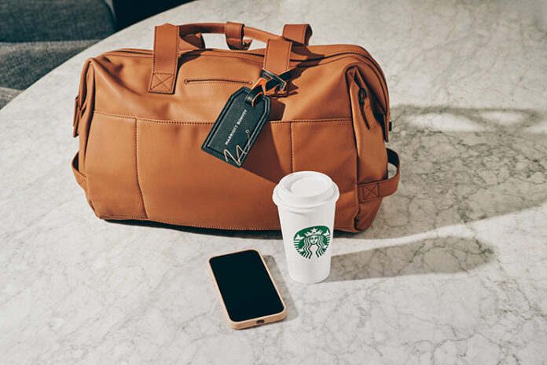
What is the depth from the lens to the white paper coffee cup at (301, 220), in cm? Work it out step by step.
Edge pixels: (309, 170), (296, 281)
Real span across the view ~ 19.4 cm
Apparent span = sqrt((309 - 296)**2 + (281 - 170)**2) = 112 px
Focal length ~ 470 px
Depth = focal length * real span / apparent span = 470 * 19.4 / 112 = 81.4 cm
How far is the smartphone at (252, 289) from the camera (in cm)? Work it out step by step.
Edge pixels: (235, 251), (262, 325)
Real span across the view ~ 14.1 cm
Apparent span = sqrt((262 - 235)**2 + (325 - 251)**2) = 79 px
Depth = focal length * real span / apparent span = 470 * 14.1 / 79 = 83.9 cm
